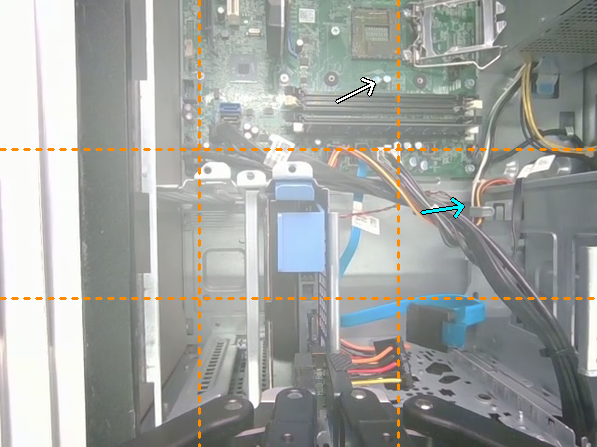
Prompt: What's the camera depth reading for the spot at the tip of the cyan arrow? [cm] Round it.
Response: 32 cm.

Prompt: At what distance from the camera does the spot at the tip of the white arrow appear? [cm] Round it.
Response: 31 cm.

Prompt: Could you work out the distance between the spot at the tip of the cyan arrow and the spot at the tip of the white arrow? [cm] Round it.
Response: 13 cm.

